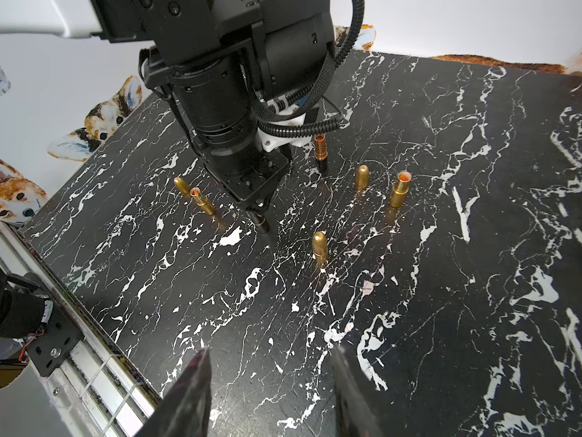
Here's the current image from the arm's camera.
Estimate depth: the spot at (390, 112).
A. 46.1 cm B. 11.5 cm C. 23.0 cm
A.

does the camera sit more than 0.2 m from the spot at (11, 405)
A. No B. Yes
B.

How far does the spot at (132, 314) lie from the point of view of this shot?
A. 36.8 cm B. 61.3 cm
A.

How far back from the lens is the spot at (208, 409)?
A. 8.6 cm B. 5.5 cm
A.

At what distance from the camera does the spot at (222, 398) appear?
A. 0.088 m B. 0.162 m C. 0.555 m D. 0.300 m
D.

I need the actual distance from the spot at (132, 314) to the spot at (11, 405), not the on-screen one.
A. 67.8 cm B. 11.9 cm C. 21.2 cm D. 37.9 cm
C.

